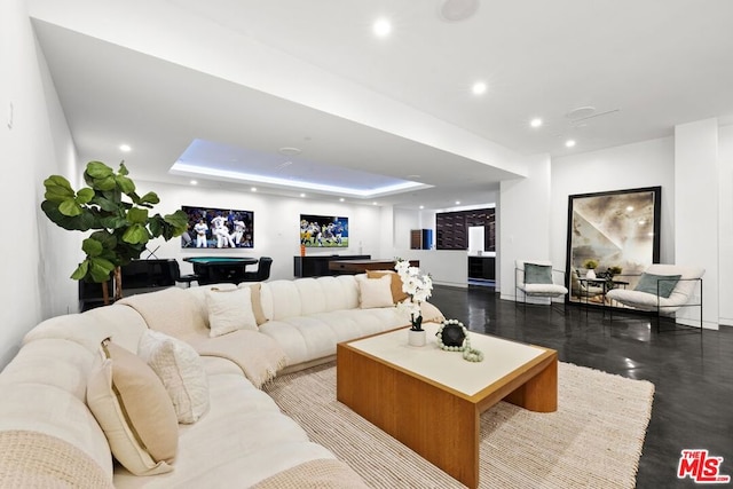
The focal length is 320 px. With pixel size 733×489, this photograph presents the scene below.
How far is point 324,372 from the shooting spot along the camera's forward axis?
2959mm

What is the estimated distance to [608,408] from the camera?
230 centimetres

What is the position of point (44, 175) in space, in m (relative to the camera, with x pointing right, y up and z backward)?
(-2.31, 0.49, -2.27)

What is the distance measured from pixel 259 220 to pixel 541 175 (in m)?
6.87

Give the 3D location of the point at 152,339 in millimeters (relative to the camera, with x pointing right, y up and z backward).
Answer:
(-1026, -457, -1517)

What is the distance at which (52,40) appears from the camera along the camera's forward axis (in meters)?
2.14

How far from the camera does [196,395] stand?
1.43 meters

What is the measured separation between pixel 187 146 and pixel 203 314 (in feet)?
9.17

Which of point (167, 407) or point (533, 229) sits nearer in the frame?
point (167, 407)

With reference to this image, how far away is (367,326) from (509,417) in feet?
5.00

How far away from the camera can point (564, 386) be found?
2.64m

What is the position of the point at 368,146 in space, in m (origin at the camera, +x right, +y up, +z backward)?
(0.02, 1.34, -4.31)

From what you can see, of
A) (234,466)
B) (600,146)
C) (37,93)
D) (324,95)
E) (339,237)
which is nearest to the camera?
(234,466)

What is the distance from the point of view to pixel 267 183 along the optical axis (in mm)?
7625

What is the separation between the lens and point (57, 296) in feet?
9.37

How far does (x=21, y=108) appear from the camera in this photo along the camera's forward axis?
1.70m

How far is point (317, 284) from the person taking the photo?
371 centimetres

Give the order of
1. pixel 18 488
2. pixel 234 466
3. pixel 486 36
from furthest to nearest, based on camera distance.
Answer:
pixel 486 36
pixel 234 466
pixel 18 488

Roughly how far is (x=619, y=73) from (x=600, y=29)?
940 mm

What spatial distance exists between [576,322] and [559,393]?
2777mm

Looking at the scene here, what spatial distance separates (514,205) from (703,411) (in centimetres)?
471

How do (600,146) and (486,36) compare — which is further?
(600,146)

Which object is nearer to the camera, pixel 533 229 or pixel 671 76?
pixel 671 76
